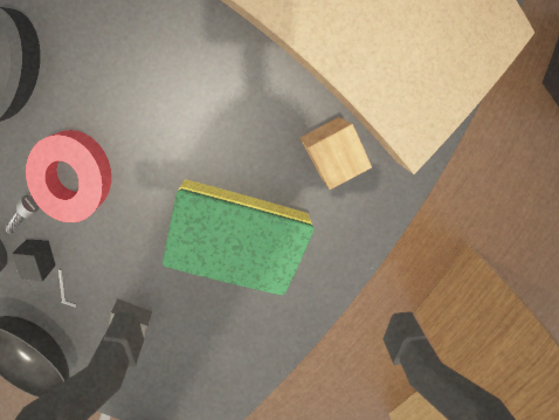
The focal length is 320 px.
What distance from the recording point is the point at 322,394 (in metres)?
1.757

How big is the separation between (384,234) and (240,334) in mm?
168

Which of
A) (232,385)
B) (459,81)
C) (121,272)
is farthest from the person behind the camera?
(232,385)

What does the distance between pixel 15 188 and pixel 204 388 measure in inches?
12.05

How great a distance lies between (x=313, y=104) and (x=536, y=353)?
1.229 m

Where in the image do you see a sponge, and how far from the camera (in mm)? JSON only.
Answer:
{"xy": [235, 238], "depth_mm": 223}

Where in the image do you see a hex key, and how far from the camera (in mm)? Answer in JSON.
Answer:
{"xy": [62, 290], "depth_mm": 257}

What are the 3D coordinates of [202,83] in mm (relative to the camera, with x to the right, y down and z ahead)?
(-50, -87, 201)

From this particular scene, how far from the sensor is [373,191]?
0.247m

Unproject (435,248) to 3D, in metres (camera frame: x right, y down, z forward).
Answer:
(0.731, 0.169, 1.357)

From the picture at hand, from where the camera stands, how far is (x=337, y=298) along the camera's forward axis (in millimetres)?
290

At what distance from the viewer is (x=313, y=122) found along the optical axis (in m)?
0.221

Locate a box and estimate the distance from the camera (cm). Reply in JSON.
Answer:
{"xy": [378, 14], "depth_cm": 16.5}

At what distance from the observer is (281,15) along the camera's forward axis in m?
0.162

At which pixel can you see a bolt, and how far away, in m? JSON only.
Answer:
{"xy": [23, 211], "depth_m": 0.203}

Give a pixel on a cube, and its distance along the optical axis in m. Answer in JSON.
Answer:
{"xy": [336, 152], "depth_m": 0.198}

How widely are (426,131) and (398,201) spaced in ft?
0.235

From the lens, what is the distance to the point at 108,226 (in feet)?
0.778

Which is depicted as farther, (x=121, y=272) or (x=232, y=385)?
(x=232, y=385)

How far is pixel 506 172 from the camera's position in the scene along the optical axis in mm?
1232

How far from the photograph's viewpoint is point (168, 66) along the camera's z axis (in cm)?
19.3

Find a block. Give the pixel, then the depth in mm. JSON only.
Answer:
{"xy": [34, 260], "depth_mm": 212}
